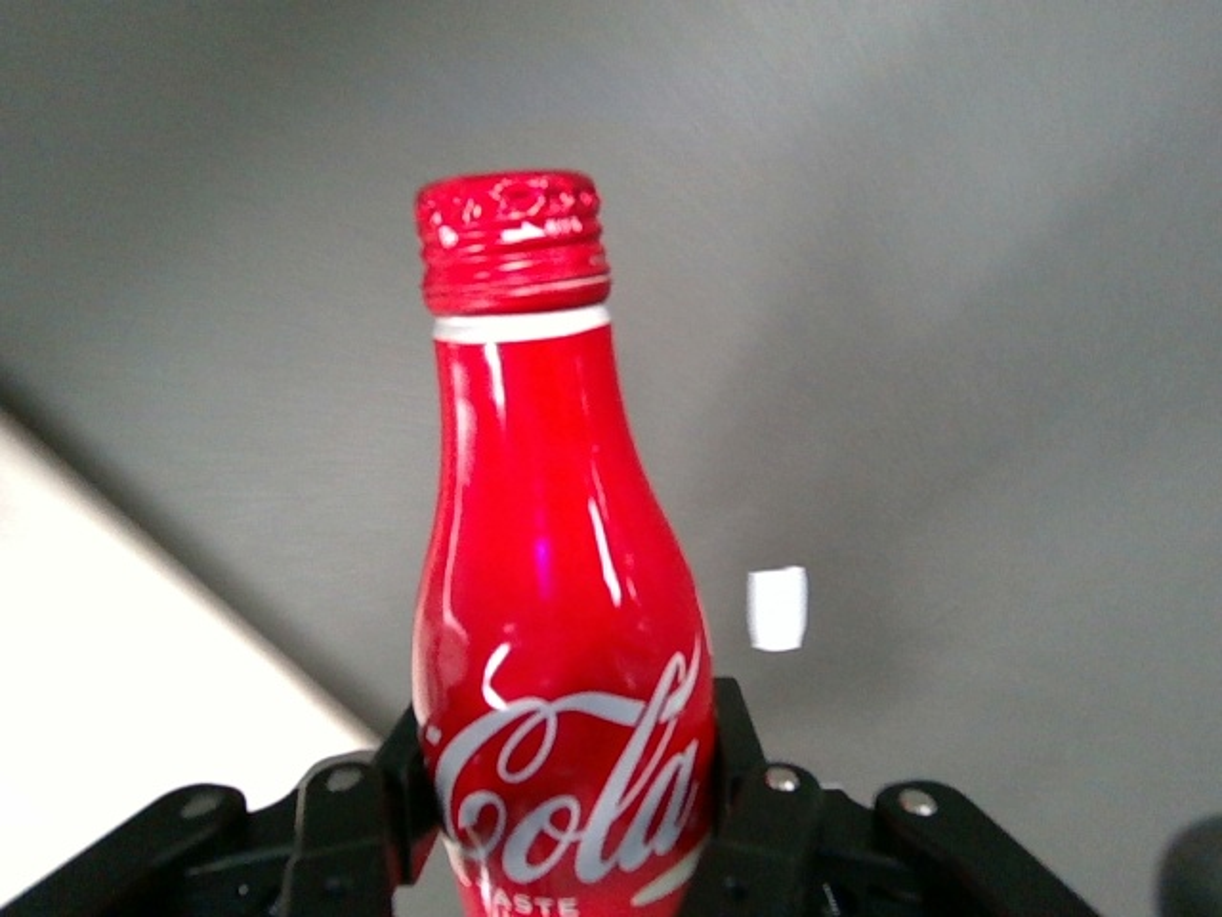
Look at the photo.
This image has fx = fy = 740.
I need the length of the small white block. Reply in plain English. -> Around 0.029m, longest side.
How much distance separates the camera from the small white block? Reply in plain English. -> 0.256m from the camera.
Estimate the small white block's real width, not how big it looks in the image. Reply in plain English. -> Best guess: 0.020m.
